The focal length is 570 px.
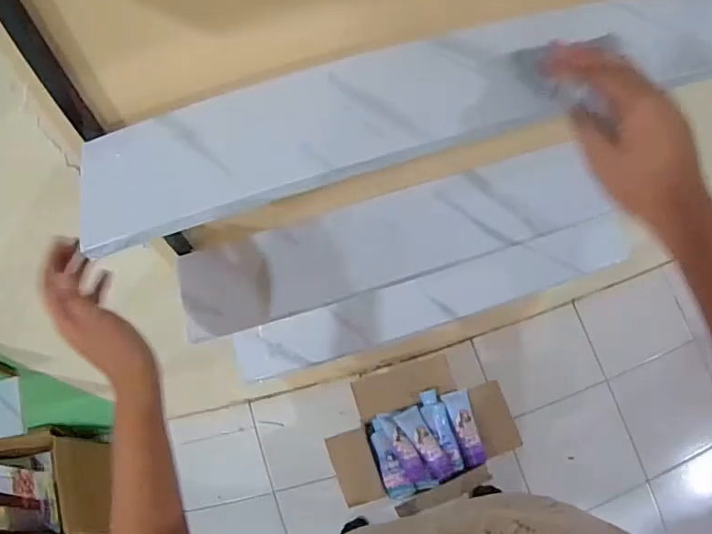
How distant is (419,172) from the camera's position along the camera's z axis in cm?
61.5

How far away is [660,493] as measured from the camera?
1191mm

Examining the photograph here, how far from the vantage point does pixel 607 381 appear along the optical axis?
1345 mm

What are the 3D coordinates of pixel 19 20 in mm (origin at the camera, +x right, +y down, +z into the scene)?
(-237, -159, 311)

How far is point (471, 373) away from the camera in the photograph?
123.5 cm

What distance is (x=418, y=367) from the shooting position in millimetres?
1212

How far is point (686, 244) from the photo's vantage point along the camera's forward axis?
31.8cm

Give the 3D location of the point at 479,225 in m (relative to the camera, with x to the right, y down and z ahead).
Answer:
(0.134, -0.044, 0.604)

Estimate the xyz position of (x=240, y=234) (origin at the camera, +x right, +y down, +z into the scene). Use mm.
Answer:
(-130, -35, 627)

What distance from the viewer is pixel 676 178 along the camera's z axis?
316 millimetres

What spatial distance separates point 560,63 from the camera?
1.173 feet

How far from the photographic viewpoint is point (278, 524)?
128.6cm
